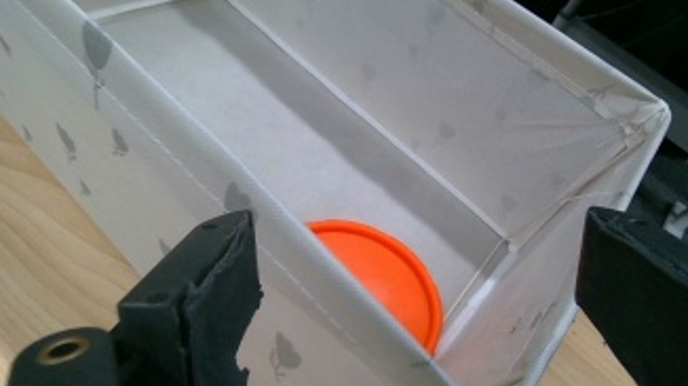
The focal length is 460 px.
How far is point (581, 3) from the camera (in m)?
1.476
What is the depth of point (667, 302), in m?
0.071
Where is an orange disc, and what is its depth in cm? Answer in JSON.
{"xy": [383, 275], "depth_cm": 38.2}
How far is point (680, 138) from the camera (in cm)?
152.0
